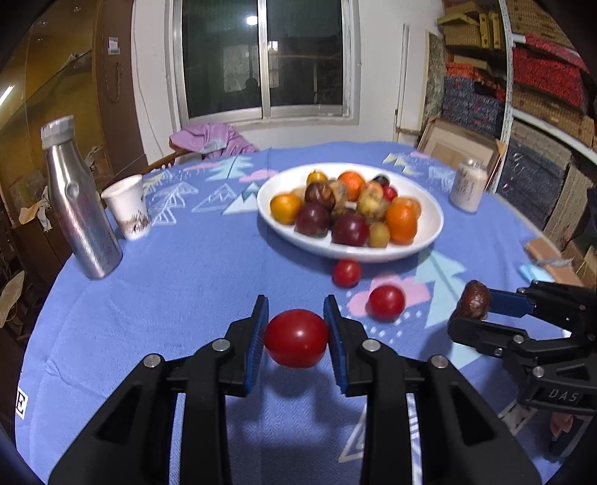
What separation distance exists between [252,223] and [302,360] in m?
0.24

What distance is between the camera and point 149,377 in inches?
2.20

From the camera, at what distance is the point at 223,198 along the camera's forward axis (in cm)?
38.2

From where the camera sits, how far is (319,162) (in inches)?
19.65

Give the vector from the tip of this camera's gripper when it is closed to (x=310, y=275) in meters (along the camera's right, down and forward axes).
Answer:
(0.016, -0.004, 0.105)

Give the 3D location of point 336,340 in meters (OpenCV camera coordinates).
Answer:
(0.017, 0.037, 0.085)

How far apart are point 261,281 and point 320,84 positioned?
1516 millimetres

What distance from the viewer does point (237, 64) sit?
1.08 metres

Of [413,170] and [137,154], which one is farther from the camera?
[137,154]

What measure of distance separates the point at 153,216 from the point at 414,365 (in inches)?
16.36

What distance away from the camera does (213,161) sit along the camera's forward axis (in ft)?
1.77

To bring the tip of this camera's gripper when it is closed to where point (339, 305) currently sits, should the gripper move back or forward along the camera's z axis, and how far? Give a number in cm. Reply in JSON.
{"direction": "forward", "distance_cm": 7.4}

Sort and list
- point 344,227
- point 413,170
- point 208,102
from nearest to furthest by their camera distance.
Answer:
point 344,227 < point 413,170 < point 208,102

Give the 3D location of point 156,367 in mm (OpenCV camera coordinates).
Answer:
(-48, 42, 61)

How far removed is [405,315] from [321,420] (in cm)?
12.1

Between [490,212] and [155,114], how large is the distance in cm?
159.4

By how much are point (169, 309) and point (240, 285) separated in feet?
0.26

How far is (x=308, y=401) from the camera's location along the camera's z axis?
137mm

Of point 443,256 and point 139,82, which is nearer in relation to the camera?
point 443,256

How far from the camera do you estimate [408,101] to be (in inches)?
47.59

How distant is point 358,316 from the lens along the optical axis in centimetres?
19.4

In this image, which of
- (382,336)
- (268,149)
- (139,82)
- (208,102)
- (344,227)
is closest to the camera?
(382,336)

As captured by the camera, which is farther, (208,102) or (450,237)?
(208,102)

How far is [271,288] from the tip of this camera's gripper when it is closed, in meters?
0.10

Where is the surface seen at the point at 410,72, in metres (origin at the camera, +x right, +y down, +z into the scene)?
(0.772, -1.162, 1.058)

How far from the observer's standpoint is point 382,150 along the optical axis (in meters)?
0.58

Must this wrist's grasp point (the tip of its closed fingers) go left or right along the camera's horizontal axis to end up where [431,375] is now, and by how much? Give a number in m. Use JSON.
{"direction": "right", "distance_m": 0.047}
